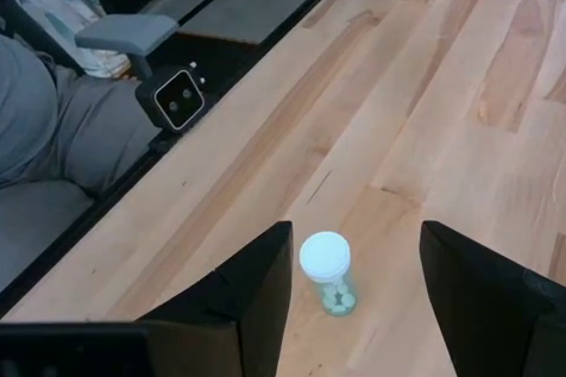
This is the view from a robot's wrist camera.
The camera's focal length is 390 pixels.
The white cap located at column 326, row 270 sits 9cm from the gripper's fingertips.
